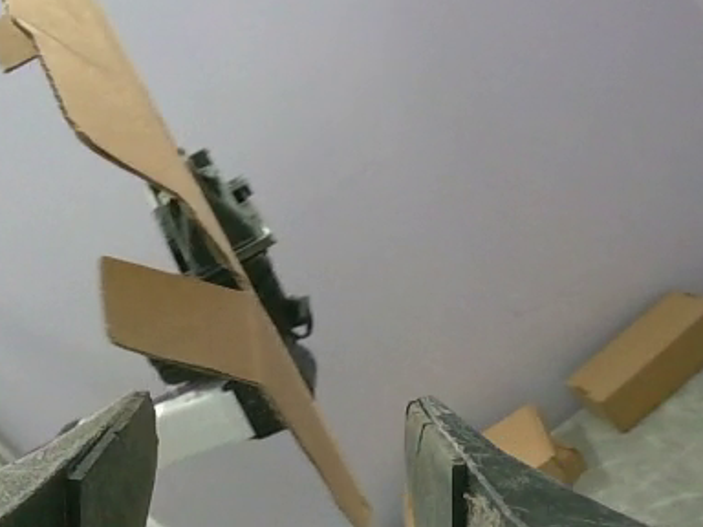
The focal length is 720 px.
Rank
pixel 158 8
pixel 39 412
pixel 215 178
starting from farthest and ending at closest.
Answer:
pixel 39 412
pixel 158 8
pixel 215 178

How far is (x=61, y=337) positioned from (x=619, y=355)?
70.6cm

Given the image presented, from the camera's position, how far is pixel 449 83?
2.924 feet

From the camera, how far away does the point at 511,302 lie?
949 millimetres

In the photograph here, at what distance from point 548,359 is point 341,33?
492 millimetres

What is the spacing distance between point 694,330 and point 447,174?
34.2 cm

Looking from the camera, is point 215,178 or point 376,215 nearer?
point 215,178

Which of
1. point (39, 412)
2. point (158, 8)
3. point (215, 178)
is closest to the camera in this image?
point (215, 178)

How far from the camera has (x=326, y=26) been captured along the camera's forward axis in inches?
34.10

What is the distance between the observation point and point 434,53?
884 mm

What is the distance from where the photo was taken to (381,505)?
3.268 feet

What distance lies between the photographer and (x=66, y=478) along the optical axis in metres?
0.097

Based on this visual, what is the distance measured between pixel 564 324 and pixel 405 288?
0.217m

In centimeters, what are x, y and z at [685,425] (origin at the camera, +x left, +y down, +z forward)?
(-36.5, 17.8, 79.4)

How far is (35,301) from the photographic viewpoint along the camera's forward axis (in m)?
0.901

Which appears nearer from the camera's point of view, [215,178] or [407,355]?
[215,178]

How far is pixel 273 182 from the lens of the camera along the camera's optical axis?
898 mm

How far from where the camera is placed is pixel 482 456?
0.104 meters

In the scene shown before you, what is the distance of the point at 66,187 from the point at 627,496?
739 mm

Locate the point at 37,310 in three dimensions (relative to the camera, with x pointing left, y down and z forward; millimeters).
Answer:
(405, 60, 903)

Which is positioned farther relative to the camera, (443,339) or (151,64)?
(443,339)

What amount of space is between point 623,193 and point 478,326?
0.804 ft

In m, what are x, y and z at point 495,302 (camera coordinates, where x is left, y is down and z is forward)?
(-0.186, 0.052, 0.947)
